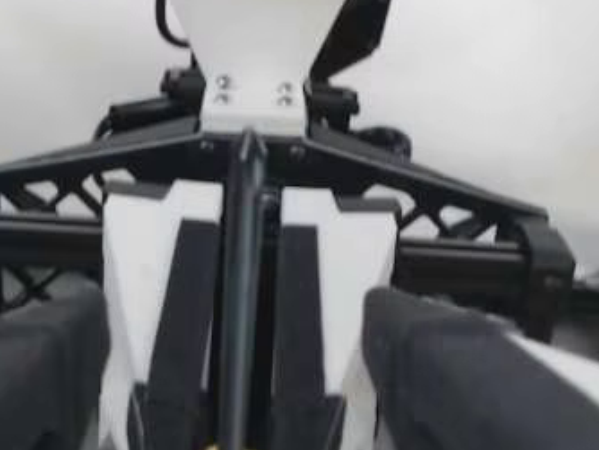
Question: Estimate how far from the lens point (497, 106) is.
Answer: approximately 35.5 in

Question: What's the depth to point (433, 115)?
Answer: approximately 36.2 in

Question: Depth reading at point (24, 11)?
Answer: approximately 35.7 in

Question: Quick one: depth of point (390, 79)?
Answer: approximately 36.3 in

Question: How far away from the viewer does point (551, 88) sit?
Answer: approximately 34.8 in

